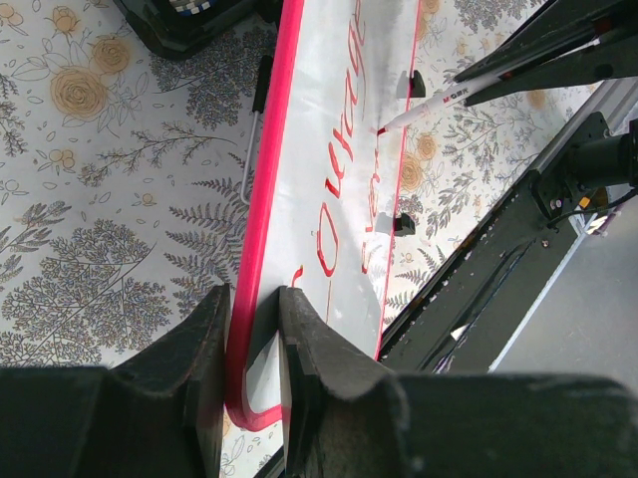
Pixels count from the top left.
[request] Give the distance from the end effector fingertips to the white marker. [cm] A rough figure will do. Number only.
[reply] 20
